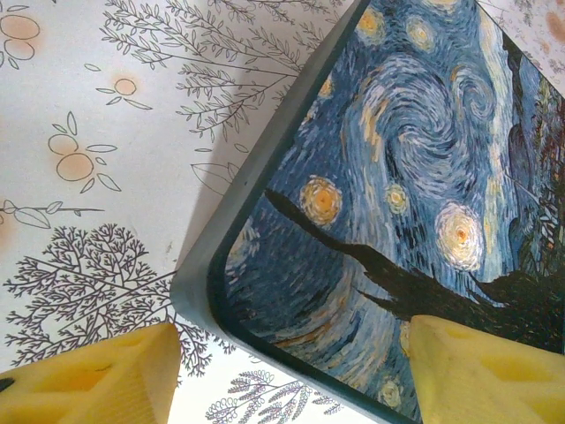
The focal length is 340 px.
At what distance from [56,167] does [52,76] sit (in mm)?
39

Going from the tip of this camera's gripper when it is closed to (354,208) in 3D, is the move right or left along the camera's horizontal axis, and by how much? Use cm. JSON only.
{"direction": "right", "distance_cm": 1.7}

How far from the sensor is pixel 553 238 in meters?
0.14

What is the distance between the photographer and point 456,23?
0.14 meters

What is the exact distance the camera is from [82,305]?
4.91 inches

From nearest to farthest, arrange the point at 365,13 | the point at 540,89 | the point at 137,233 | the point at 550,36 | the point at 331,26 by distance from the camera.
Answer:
the point at 365,13, the point at 137,233, the point at 540,89, the point at 331,26, the point at 550,36

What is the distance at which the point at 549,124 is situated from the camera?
0.16 m

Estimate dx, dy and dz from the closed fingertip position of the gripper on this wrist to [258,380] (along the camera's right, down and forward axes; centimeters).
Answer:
(-1.4, 3.8, 5.3)

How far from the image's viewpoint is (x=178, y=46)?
0.17 metres

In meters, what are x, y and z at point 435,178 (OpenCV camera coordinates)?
(0.051, -0.011, 0.116)

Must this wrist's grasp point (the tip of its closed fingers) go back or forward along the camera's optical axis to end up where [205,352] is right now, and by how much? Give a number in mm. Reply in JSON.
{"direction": "forward", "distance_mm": 46}

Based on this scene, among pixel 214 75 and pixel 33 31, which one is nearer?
pixel 33 31

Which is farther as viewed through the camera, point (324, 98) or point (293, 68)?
point (293, 68)

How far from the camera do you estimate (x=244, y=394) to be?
143 mm

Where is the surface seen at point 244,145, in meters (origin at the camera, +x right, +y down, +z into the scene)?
(-0.020, -0.033, 0.170)

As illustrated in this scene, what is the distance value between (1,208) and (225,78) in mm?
111

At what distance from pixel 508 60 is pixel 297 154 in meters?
0.13

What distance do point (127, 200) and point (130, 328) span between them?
5.0 centimetres

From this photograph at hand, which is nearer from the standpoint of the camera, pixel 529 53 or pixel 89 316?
pixel 89 316

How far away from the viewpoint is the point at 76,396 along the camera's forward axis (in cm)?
5.9

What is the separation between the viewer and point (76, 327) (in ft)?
0.40

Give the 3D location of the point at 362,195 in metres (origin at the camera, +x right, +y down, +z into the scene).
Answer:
(0.022, -0.005, 0.099)

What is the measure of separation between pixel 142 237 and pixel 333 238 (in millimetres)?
86

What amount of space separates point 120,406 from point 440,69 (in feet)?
0.46

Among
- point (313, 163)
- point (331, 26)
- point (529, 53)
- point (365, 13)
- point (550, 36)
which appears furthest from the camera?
point (550, 36)

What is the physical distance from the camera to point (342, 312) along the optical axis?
3.43 inches

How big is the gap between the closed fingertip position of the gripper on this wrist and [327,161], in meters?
0.05
